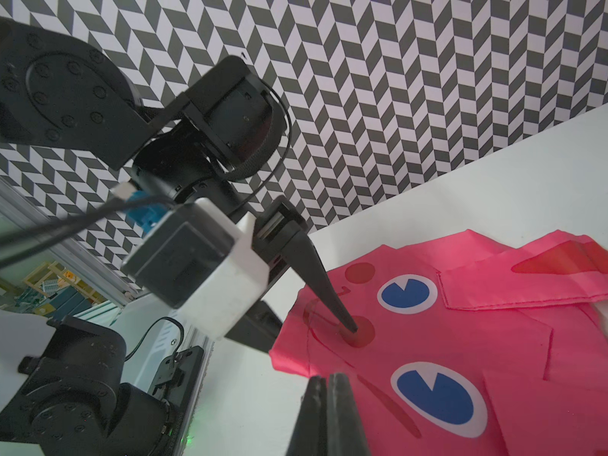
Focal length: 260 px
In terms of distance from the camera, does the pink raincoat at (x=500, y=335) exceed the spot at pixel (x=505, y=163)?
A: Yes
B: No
B
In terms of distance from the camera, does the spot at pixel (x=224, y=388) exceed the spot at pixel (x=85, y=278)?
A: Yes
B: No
B
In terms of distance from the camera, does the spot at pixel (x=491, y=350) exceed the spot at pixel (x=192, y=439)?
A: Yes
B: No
B
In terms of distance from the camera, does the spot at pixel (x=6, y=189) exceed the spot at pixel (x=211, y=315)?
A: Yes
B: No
A
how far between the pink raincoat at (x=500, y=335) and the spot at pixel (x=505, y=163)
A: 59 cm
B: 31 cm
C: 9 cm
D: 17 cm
B
